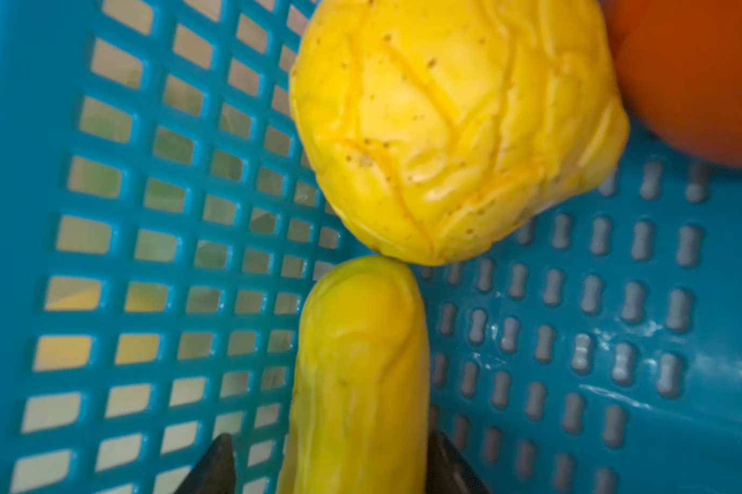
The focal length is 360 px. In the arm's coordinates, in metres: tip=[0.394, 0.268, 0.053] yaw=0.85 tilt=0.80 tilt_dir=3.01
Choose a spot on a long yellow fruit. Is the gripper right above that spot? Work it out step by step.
Long yellow fruit: at (358, 413)
Where the gripper would land: (324, 451)
Offset right in the image ~ 0.018 m
Offset up in the image ~ 0.014 m
Image right, in the arm's axes = (cos(yaw), sin(yaw)) = (cos(0.85), sin(0.85)) = (0.660, 0.751)
Image up, in the arm's axes = (-sin(yaw), cos(yaw)) = (-0.751, 0.660)
Move = offset right * image right + offset up * image up = 0.018 * (0.660, 0.751) + 0.014 * (-0.751, 0.660) = (0.001, 0.023) m
Target = tip + move = (0.394, 0.268) + (0.001, 0.023) = (0.395, 0.291) m
Distance to move = sqrt(0.001**2 + 0.023**2) = 0.023 m
Lined up (within 0.02 m)? 0.023 >= 0.02, so no
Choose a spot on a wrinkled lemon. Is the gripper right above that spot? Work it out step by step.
Wrinkled lemon: at (449, 107)
Where the gripper would land: (324, 451)
Offset right in the image ~ 0.042 m
Offset up in the image ~ 0.065 m
Image right, in the arm's axes = (cos(yaw), sin(yaw)) = (cos(0.85), sin(0.85)) = (0.660, 0.751)
Image up, in the arm's axes = (-sin(yaw), cos(yaw)) = (-0.751, 0.660)
Move = offset right * image right + offset up * image up = 0.042 * (0.660, 0.751) + 0.065 * (-0.751, 0.660) = (-0.021, 0.074) m
Target = tip + move = (0.394, 0.268) + (-0.021, 0.074) = (0.373, 0.342) m
Distance to move = sqrt((-0.021)**2 + 0.074**2) = 0.077 m
Lined up (within 0.02 m)? 0.077 >= 0.02, so no
